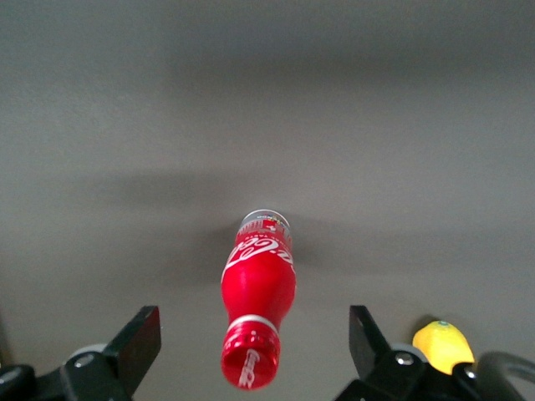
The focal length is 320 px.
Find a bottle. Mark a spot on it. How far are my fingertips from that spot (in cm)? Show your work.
Where the fingertips would meet: at (251, 311), depth ≈ 15.5 cm
Bottle: at (257, 285), depth ≈ 18.1 cm
Ahead = object depth − fingertip depth = 18.1 − 15.5 = 2.6 cm
Right of the fingertips ≈ 0.2 cm
Down from the fingertips ≈ -0.6 cm
Distance = √(ahead² + right² + down²) = √(2.6² + 0.2² + (-0.6)²) = 2.7 cm
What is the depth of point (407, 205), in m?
0.308
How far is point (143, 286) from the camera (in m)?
0.326
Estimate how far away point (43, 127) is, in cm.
28.7
